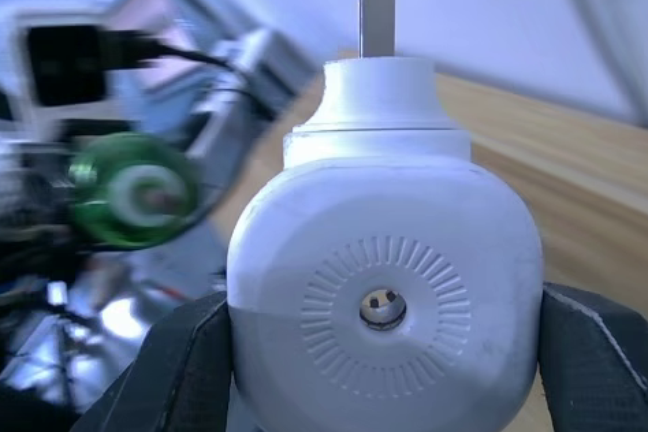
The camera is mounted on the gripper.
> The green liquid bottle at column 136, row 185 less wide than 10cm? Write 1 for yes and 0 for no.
1
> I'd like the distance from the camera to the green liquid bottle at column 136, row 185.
Approximately 213mm.
